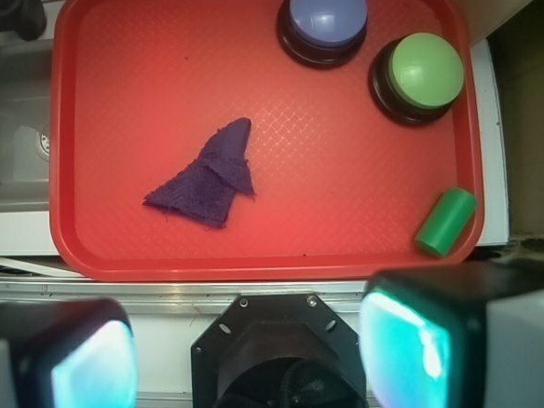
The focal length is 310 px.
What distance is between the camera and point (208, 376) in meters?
0.249

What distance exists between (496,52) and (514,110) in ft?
0.231

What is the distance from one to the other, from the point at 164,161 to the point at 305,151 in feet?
0.439

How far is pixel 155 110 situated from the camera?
0.936 ft

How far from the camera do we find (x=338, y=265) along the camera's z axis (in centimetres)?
28.4

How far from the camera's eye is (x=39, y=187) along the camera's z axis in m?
0.274

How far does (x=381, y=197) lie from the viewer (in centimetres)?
30.3

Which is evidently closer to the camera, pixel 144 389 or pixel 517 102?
pixel 144 389

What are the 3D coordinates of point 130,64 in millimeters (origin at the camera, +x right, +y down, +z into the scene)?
(-137, -136, 286)

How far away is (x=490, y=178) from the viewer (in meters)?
0.322

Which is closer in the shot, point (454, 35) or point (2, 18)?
point (2, 18)

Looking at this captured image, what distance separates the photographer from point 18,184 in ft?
0.896

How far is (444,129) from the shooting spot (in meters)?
0.316

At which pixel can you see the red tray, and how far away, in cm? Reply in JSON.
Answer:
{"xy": [108, 261], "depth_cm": 27.0}

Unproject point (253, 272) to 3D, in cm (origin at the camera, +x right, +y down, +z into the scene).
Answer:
(-1.6, 6.2, 27.6)

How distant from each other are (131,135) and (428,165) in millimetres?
291

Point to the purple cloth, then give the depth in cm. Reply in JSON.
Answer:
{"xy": [207, 180], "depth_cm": 26.9}

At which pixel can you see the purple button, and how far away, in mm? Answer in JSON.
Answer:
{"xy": [323, 18], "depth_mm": 280}

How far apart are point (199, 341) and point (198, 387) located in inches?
1.50
